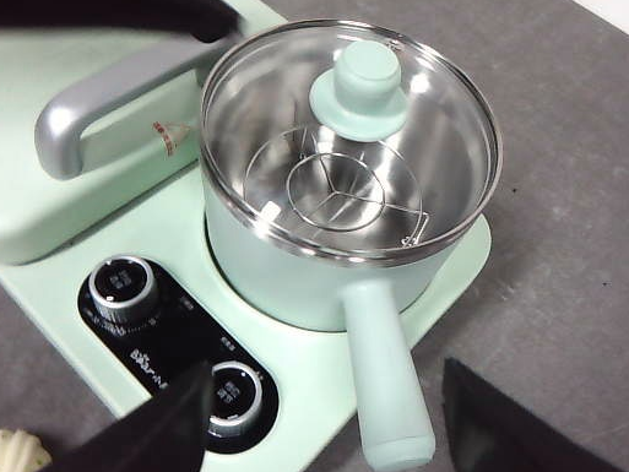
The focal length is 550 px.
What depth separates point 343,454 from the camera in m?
0.34

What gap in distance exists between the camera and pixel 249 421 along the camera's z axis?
0.892 feet

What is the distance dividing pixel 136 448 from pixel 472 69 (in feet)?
1.76

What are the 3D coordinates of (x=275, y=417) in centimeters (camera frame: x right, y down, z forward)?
(-2.0, 9.4, 28.6)

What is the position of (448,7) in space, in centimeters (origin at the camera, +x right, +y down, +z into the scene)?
(14.3, -24.5, 59.7)

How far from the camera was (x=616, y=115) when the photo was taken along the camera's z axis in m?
0.54

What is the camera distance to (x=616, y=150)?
0.51m

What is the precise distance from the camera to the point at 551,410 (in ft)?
1.21

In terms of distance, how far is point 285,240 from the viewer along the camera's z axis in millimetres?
249

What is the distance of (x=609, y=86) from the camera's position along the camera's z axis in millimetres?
561

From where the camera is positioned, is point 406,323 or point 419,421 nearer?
point 419,421

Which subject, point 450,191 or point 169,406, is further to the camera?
point 450,191

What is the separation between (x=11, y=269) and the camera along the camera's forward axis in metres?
0.32

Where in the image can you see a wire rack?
(341, 200)

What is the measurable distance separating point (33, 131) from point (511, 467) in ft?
1.05

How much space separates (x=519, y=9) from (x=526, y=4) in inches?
0.62

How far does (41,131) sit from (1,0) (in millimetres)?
103

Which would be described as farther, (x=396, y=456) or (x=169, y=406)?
(x=396, y=456)
